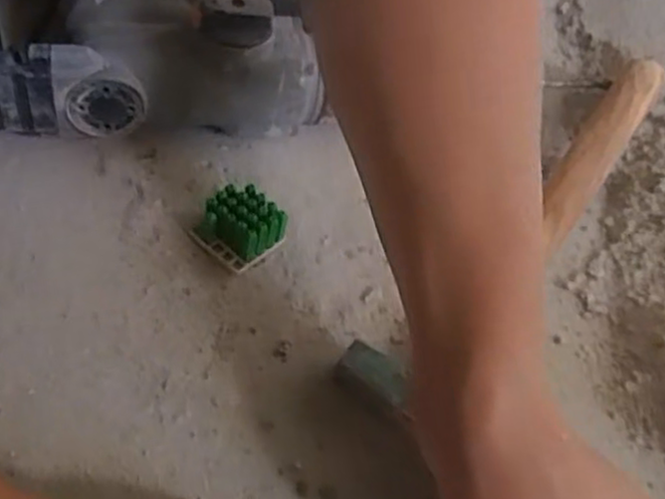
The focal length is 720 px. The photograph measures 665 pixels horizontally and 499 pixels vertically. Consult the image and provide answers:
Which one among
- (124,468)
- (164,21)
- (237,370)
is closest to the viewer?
(124,468)

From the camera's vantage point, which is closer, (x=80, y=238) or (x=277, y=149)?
(x=80, y=238)

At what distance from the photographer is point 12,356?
1.164 ft

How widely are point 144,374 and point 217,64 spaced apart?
182 mm

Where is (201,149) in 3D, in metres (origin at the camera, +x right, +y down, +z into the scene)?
(-0.087, -0.065, 0.453)

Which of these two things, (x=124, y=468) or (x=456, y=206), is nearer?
(x=456, y=206)

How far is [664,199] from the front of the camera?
46.3cm

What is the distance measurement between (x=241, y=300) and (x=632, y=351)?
21.1 centimetres

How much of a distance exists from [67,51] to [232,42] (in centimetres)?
9.3

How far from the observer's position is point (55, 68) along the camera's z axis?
38.0cm

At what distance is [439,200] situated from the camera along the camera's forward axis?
0.282 m

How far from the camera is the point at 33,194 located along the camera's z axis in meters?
0.417

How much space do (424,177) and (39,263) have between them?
230 mm

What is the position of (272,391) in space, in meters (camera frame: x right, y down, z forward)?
(-0.033, 0.072, 0.367)

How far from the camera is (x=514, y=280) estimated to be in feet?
0.901

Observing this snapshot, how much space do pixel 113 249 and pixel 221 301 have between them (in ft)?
0.237

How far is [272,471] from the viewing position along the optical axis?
1.133 feet

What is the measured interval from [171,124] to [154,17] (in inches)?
2.56

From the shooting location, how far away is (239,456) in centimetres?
34.6

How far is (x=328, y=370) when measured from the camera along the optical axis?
37.8cm

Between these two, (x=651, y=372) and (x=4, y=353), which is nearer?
(x=4, y=353)

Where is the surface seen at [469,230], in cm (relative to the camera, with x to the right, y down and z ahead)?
(5.0, -0.8, 28.0)

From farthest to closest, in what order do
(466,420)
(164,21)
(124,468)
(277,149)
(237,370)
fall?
(277,149), (164,21), (237,370), (124,468), (466,420)
